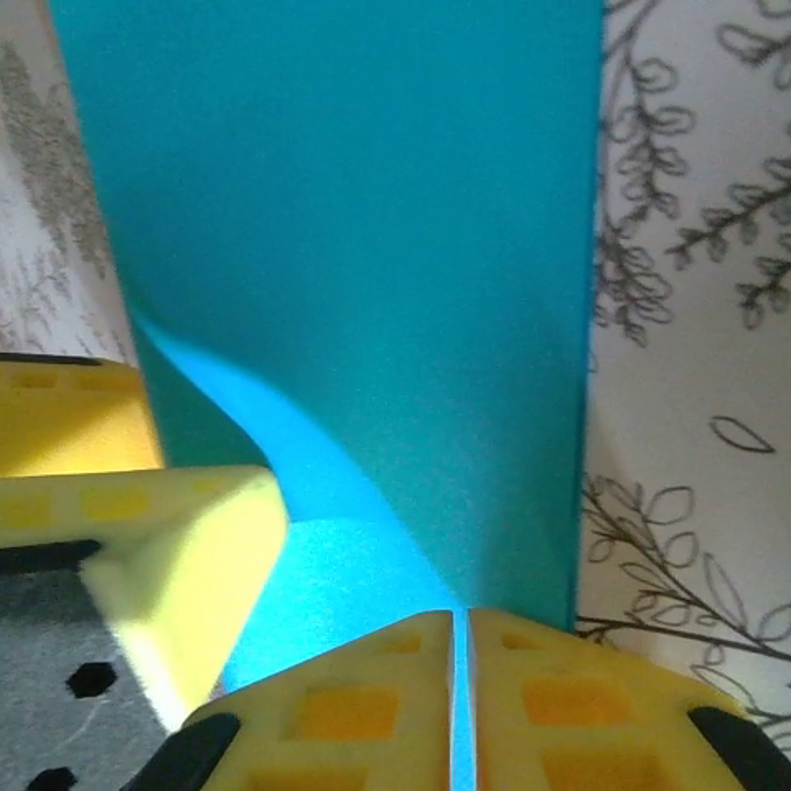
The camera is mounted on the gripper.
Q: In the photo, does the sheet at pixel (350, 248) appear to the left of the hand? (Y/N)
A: Y
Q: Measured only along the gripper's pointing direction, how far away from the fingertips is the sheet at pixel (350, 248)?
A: 1.3 cm
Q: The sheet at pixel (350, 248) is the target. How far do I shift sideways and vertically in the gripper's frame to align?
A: left 1.4 cm; up 5.4 cm
